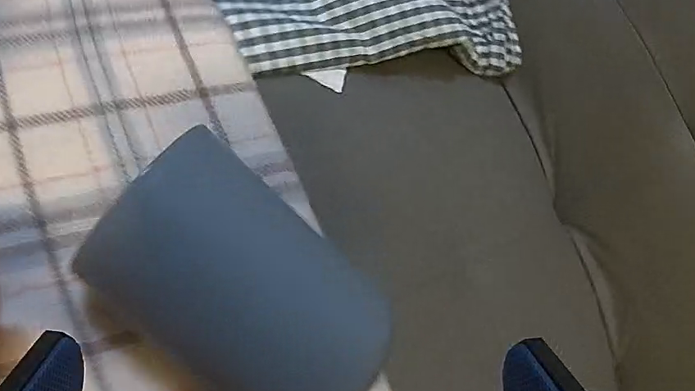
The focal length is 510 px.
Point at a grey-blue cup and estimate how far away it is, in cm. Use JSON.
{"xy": [202, 256], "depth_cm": 14.5}
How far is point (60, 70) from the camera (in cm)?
21.2
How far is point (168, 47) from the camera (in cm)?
24.2
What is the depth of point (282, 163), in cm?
24.7
